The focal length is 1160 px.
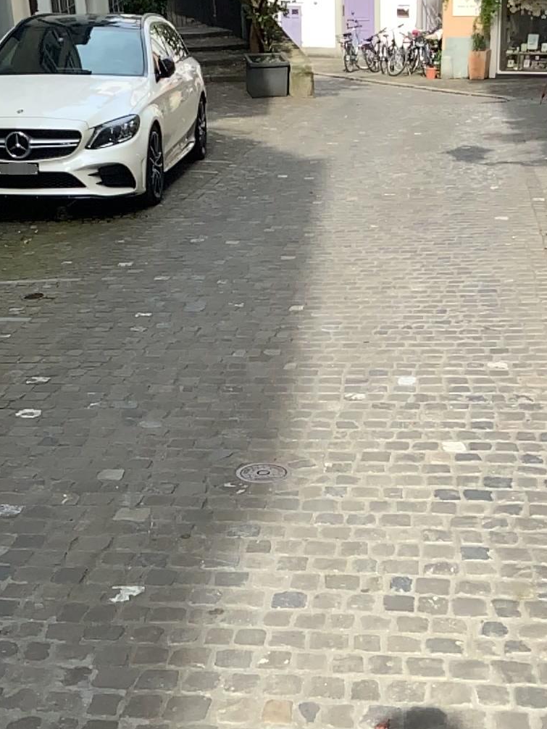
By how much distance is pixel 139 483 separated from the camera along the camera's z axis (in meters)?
3.83

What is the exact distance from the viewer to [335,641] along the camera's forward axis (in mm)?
2866

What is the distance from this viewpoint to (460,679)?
2.69 metres

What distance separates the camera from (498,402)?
4442 mm

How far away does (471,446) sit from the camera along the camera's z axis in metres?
4.04

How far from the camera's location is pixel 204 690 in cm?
268

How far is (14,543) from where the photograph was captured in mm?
3424

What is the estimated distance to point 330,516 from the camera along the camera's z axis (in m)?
3.55
